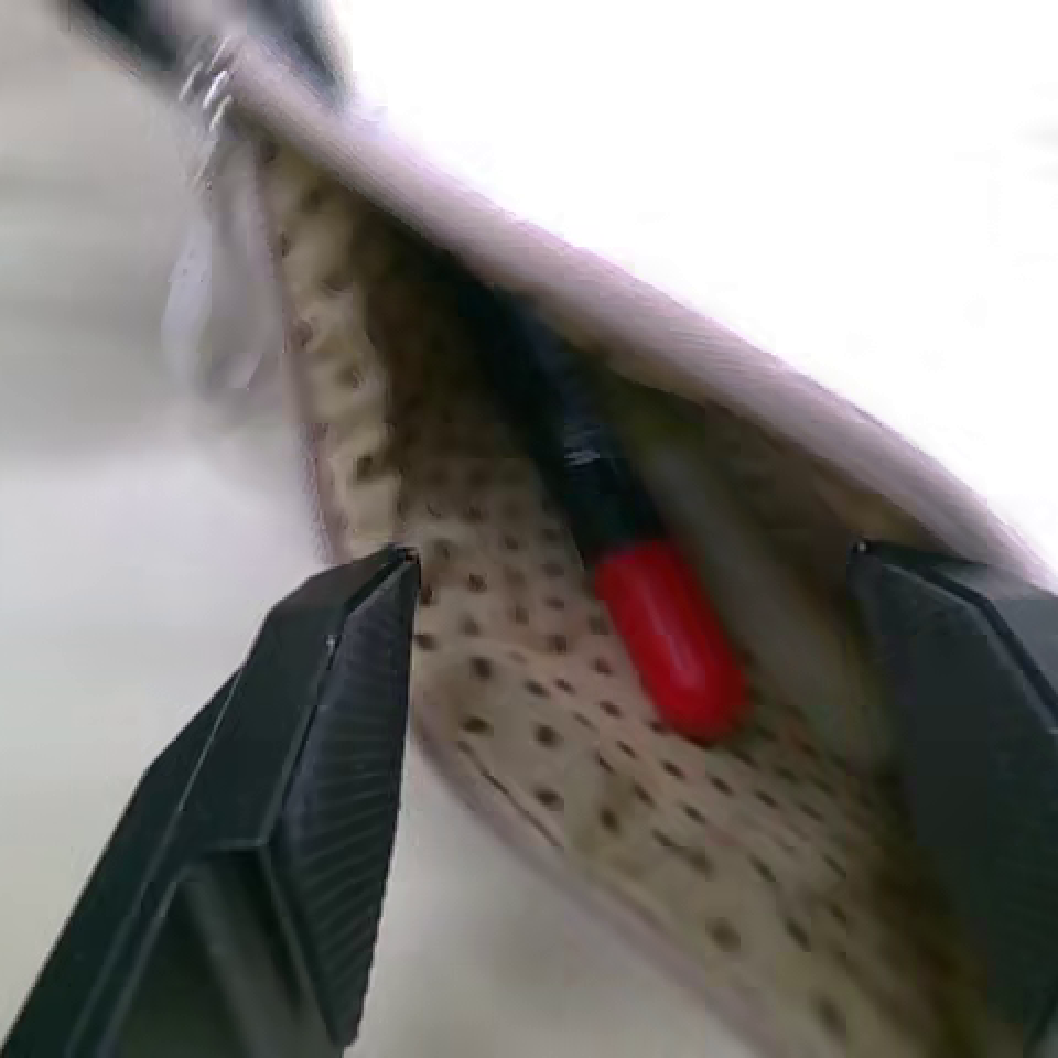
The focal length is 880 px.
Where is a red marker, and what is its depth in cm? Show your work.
Pixel: (664, 640)
Endpoints: (566, 523), (643, 484)
Span in pixels = √((643 − 566)² + (523 − 484)²) = 86 px
True span ≈ 1.5 cm
Depth = focal length × true span / span in pixels = 880 × 1.5 / 86 = 15.3 cm
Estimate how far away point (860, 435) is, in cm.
8.3
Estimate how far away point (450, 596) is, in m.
0.139
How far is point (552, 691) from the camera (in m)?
0.135
